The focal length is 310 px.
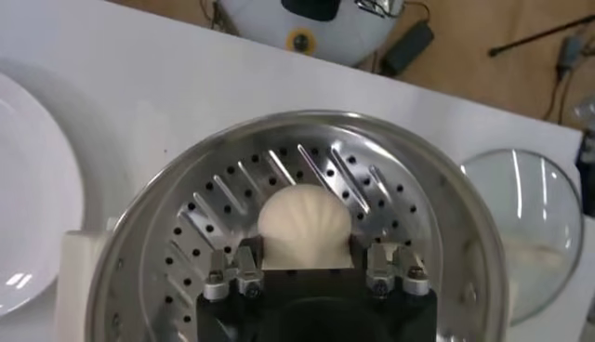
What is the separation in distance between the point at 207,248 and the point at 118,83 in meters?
0.254

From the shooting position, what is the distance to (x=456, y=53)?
4.206 ft

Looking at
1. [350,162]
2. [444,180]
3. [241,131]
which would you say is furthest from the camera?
[350,162]

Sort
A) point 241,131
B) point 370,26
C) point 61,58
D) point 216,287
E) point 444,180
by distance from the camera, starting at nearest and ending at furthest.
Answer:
point 216,287, point 241,131, point 444,180, point 61,58, point 370,26

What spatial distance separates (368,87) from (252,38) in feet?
1.902

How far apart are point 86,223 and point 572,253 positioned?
2.390 feet

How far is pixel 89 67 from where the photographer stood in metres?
0.367

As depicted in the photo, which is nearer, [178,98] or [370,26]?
[178,98]

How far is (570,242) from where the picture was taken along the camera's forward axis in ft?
1.627

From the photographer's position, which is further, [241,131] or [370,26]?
[370,26]

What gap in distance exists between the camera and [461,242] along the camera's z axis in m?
0.252

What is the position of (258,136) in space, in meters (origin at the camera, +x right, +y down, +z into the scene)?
(-0.033, -0.030, 0.243)

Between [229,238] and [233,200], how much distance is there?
35 mm

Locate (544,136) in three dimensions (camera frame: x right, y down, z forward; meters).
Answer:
(0.372, -0.059, 0.467)

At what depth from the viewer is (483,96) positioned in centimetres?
132.6

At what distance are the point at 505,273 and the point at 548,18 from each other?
1.625 meters

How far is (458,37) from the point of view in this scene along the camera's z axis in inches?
50.24

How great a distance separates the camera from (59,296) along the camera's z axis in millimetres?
212

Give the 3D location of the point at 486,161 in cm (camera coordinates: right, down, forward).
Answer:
(27.4, -2.0, 45.2)

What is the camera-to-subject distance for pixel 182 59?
381 mm

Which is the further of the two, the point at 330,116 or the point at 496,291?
the point at 496,291

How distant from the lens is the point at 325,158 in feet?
0.835

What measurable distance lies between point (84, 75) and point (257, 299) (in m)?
0.372
